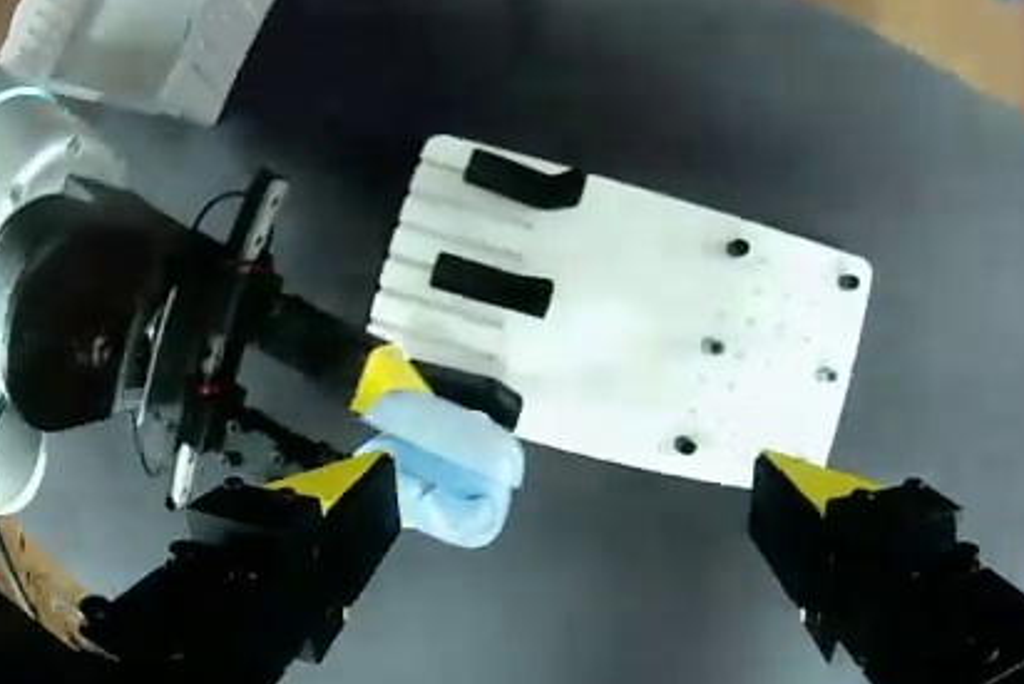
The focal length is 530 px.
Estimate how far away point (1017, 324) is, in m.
0.327
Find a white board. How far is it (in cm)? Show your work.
Pixel: (679, 356)
Endpoints: (579, 453), (654, 195)
Size in pixels = sqrt((654 - 579)^2 + (453 - 195)^2) = 269 px
Actual size ≈ 15.8 cm
Distance from the camera = focal length * actual size / size in pixels = 530 * 15.8 / 269 = 31.1 cm
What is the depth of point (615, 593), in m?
0.291
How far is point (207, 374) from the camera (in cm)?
14.7
